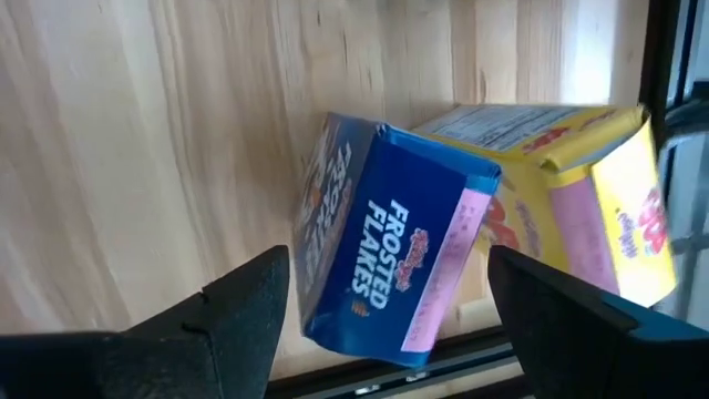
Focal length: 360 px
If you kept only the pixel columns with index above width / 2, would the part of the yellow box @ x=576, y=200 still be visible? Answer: Yes.
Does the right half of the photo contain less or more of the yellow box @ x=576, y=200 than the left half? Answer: More.
